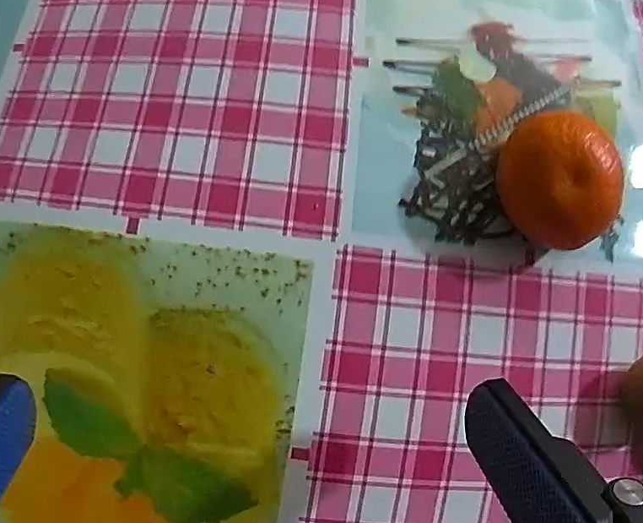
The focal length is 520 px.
**From the camera, how far is the spot at pixel column 629, row 356? I need it in metres. Format: JSON**
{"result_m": 0.150}

**0.1 meters: is the spot at pixel column 600, row 412 farther than that from the camera? Format: JSON**
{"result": true}

**how far away is the spot at pixel column 615, row 302 from the camera in this shot
I need it in metres. Format: JSON**
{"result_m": 0.153}

**How far is the spot at pixel column 375, row 356 from me, looking through this camera? I need it in metres. Format: JSON**
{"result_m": 0.146}

**Give me the range from the camera to the spot at pixel column 583, row 127. I need it in metres. Format: JSON**
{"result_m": 0.127}

**Find the depth of the spot at pixel column 342, row 368. I need it in metres. Format: JSON**
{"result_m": 0.145}

